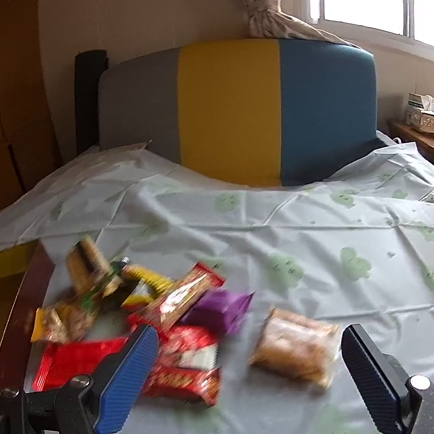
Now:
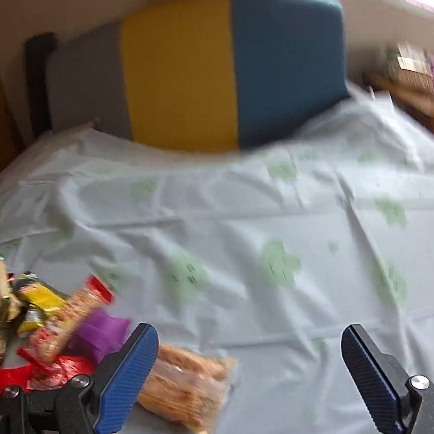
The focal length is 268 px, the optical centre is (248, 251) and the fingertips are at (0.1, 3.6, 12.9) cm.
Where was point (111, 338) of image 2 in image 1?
[235, 310]
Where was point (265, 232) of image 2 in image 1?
[339, 240]
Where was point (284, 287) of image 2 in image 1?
[361, 279]
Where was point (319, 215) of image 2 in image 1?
[376, 231]
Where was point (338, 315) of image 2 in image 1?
[402, 299]
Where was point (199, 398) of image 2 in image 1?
[321, 352]
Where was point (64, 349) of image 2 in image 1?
[178, 321]
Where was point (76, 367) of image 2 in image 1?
[193, 336]
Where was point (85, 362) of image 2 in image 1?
[203, 331]
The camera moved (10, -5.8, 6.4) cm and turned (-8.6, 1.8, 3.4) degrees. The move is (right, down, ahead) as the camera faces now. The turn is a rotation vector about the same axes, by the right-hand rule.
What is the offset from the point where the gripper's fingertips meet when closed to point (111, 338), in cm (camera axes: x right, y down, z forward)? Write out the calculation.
In image 1: (235, 310)
Lens distortion: too large to triangulate
Depth: about 20.0 cm
Right of the camera: about -11.7 cm
Down from the camera: about 7.5 cm
From the fingertips = (right, down, depth) - fingertips = (-11.7, 7.5, 20.0) - (0.1, 3.6, 12.9) = (-11.8, 3.9, 7.1) cm
Is that point where the fingertips would close? no
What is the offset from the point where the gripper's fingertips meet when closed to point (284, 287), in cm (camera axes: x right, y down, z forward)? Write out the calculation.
In image 1: (361, 279)
Lens distortion: too large to triangulate
Depth: about 26.3 cm
Right of the camera: about 3.7 cm
Down from the camera: about 3.7 cm
From the fingertips = (right, down, depth) - fingertips = (3.7, 3.7, 26.3) - (0.1, 3.6, 12.9) = (3.6, 0.1, 13.4) cm
Is that point where the fingertips would close? no
